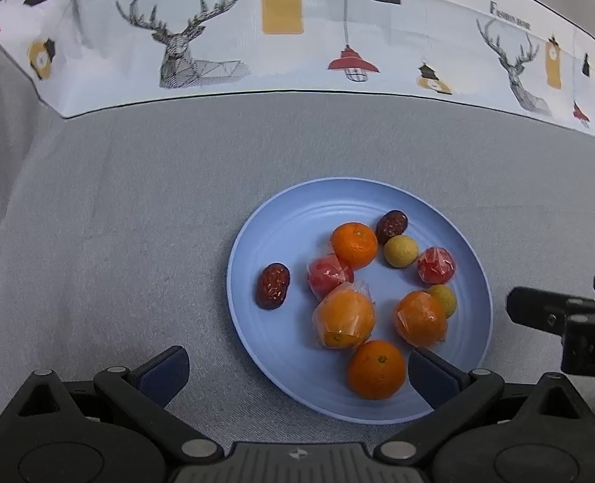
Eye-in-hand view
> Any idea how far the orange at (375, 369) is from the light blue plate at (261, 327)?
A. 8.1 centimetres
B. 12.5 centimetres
A.
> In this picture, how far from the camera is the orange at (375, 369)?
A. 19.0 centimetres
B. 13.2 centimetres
A.
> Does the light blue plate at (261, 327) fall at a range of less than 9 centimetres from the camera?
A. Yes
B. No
B.
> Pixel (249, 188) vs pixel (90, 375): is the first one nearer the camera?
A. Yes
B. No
B.
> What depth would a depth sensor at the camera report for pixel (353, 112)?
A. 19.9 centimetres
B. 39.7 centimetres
B.
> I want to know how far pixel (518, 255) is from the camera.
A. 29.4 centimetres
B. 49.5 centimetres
A.
